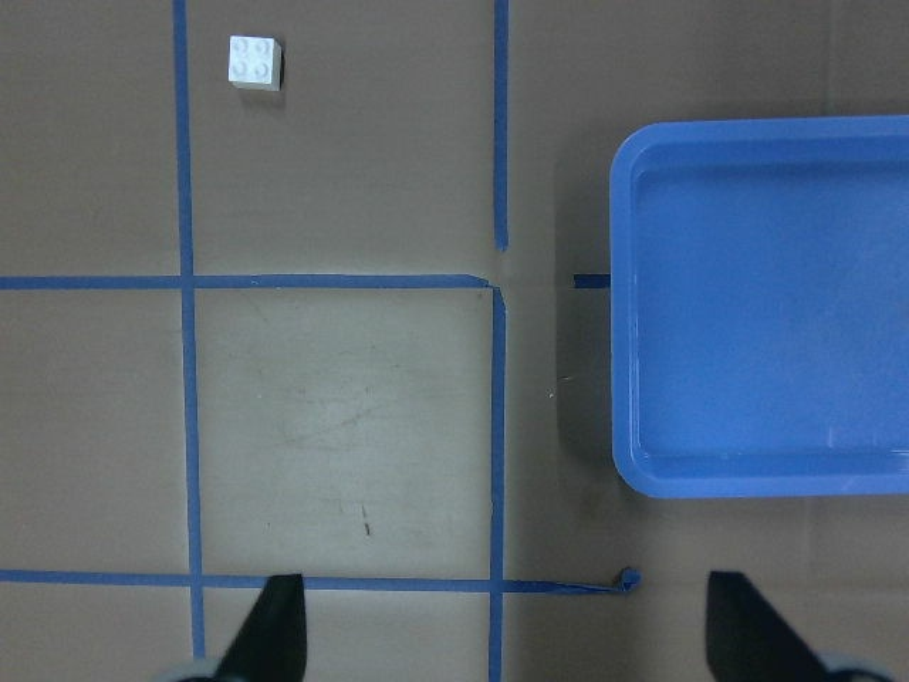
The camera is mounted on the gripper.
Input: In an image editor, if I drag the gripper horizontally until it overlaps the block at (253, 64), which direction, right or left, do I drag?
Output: Left.
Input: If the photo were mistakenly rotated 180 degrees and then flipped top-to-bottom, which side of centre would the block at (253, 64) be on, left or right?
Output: Right.
